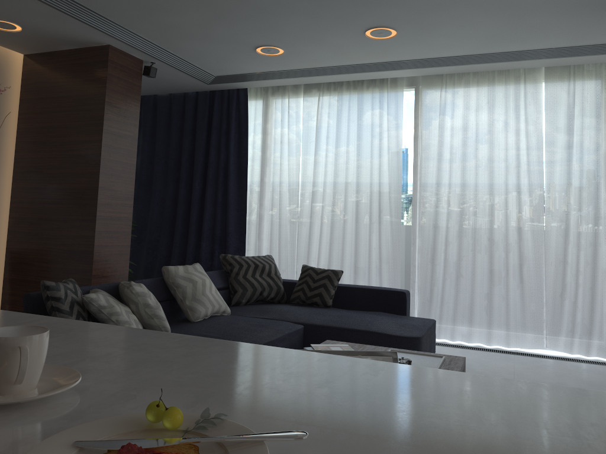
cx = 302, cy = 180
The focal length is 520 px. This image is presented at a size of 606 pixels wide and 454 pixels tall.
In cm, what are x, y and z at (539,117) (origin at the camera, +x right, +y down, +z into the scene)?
(216, -58, 477)

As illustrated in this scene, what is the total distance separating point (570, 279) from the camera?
4.58 meters

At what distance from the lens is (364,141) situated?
17.8 ft

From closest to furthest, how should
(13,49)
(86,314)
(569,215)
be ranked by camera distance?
(86,314) → (569,215) → (13,49)

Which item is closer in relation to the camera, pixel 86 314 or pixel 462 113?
pixel 86 314

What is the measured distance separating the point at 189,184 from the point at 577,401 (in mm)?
5618

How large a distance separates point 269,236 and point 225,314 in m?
1.82

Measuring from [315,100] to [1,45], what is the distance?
10.0 feet

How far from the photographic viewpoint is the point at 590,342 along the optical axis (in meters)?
4.43

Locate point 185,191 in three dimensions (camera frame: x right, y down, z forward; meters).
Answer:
(-1.37, 0.13, 6.09)

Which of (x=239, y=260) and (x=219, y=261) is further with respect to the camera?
(x=219, y=261)

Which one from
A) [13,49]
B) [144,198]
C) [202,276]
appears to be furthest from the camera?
[144,198]

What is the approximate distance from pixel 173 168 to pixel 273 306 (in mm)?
2499

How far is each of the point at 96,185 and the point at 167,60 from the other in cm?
136

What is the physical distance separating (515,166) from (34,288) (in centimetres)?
448

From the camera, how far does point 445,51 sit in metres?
4.44

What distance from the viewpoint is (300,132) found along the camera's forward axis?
18.7 feet

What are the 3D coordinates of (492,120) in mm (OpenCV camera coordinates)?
(1773, -562, 4885)

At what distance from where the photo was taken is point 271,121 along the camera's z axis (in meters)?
5.89

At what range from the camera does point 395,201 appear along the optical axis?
207 inches

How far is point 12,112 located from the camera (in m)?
5.02

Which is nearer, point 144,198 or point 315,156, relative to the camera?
point 315,156

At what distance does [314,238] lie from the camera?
553cm
